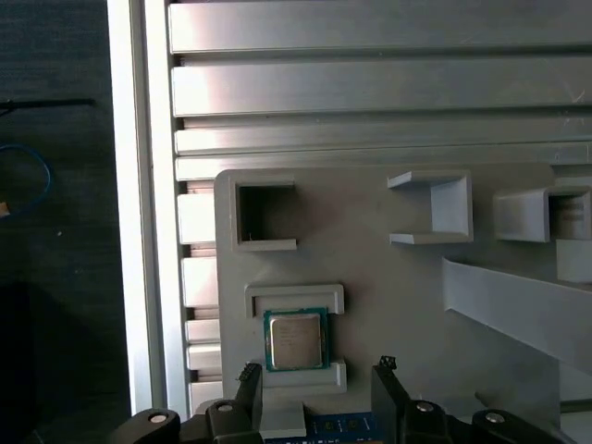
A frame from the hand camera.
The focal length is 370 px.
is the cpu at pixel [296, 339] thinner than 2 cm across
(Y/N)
N
